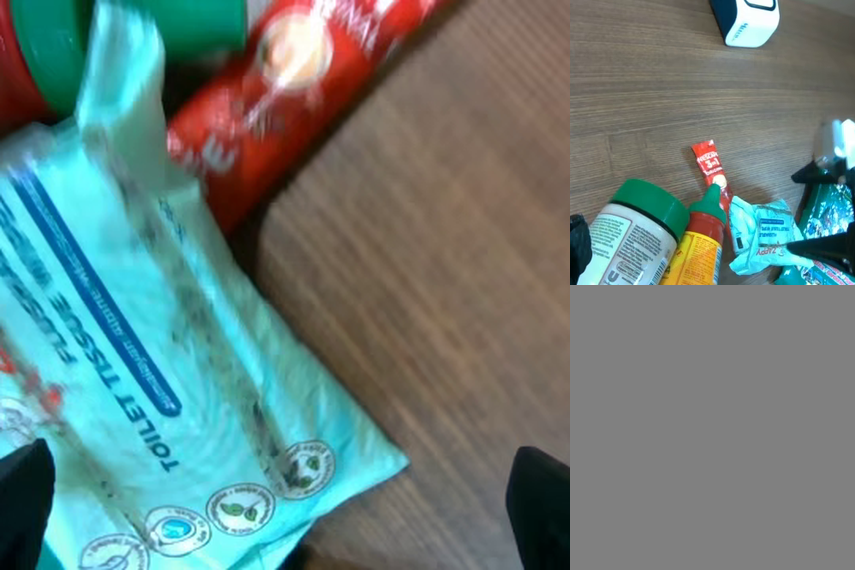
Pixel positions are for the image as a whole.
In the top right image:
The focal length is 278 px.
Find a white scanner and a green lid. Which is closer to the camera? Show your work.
White scanner: pixel (744, 7), depth ≈ 38.2 cm
Green lid: pixel (652, 205), depth ≈ 20.6 cm
Depths: 20.6 < 38.2
Answer: green lid
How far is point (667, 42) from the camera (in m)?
0.364
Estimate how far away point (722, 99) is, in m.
0.379
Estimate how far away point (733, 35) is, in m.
0.409
